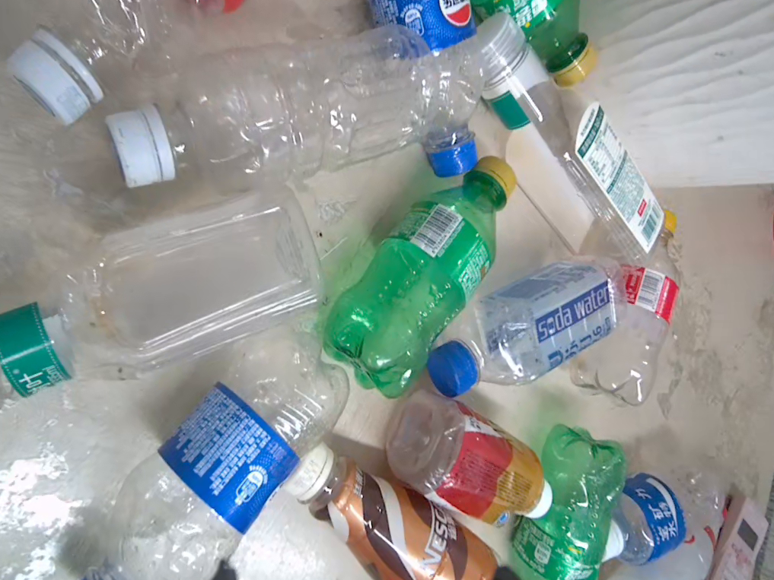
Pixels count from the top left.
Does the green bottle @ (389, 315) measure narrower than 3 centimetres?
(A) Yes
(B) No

(B) No

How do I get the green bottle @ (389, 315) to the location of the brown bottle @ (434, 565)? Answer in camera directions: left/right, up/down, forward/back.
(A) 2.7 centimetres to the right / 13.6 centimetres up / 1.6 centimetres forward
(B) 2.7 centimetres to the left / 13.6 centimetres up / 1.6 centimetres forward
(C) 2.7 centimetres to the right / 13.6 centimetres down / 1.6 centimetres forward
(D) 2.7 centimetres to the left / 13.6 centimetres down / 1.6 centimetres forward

(C) 2.7 centimetres to the right / 13.6 centimetres down / 1.6 centimetres forward

